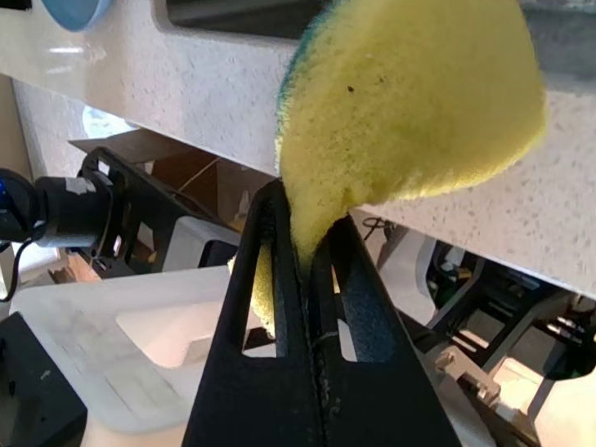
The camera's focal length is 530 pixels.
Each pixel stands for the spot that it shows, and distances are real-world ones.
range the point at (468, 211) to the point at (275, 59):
0.18 metres
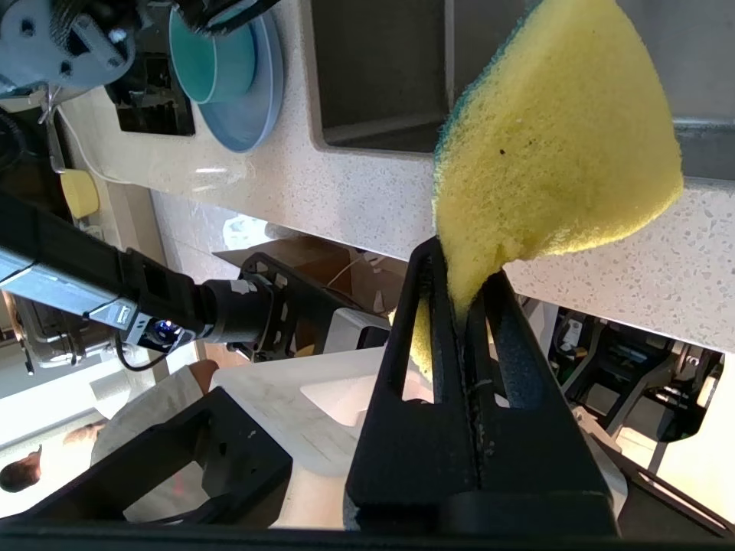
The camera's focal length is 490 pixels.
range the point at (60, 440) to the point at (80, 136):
2.93 metres
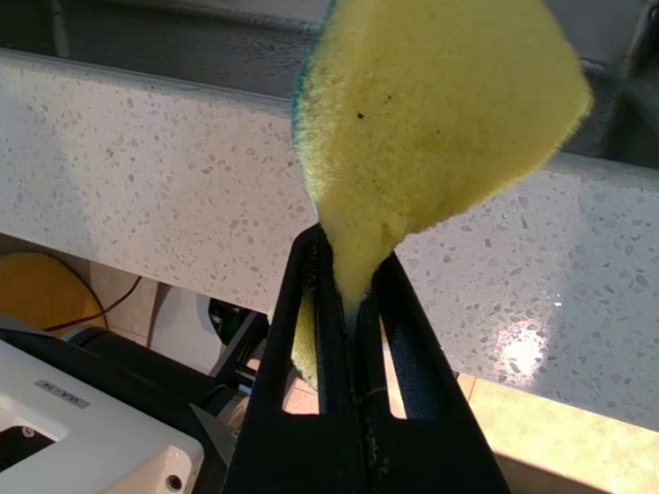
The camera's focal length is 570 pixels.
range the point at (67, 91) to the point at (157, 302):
0.95 metres
